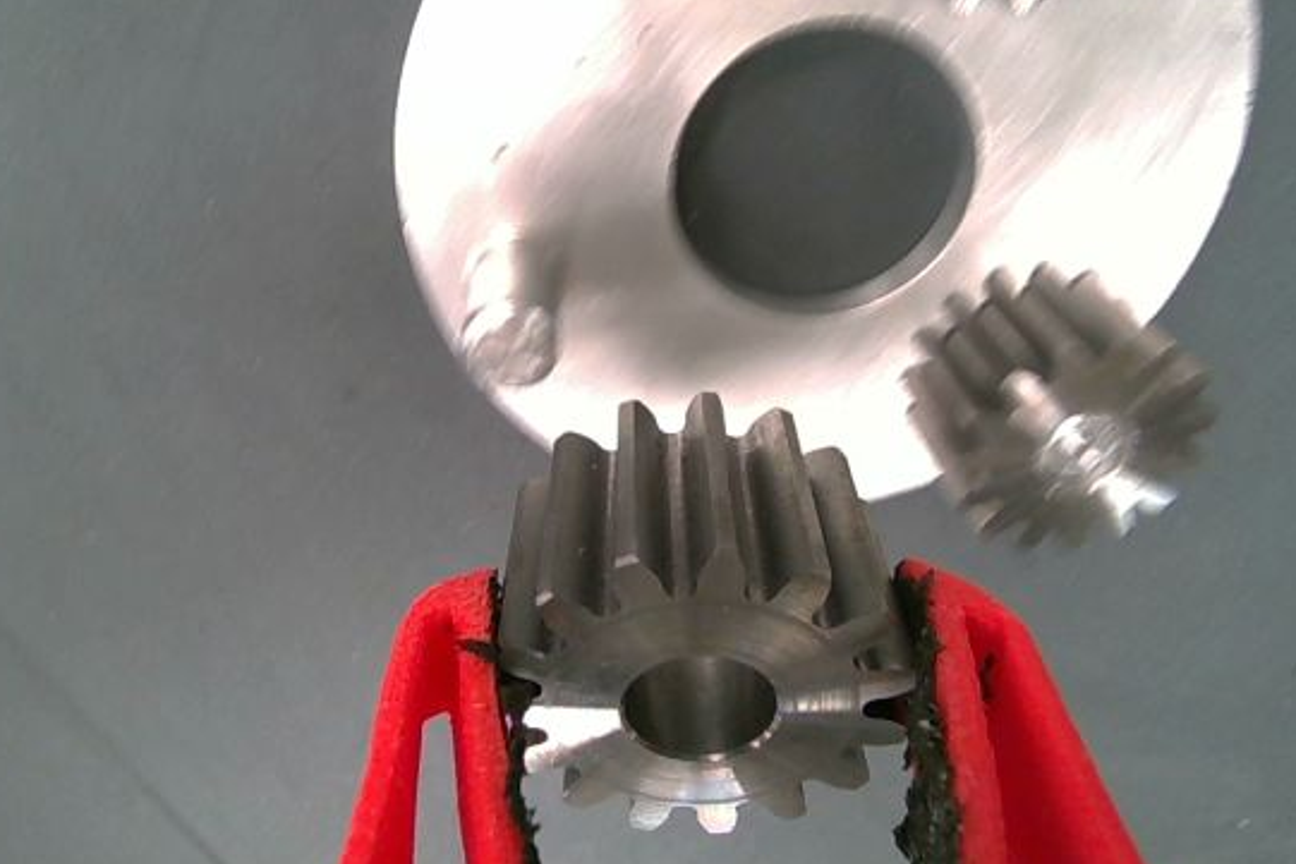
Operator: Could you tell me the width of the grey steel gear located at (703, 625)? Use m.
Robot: 0.036 m
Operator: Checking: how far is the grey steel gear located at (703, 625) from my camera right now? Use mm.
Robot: 83 mm
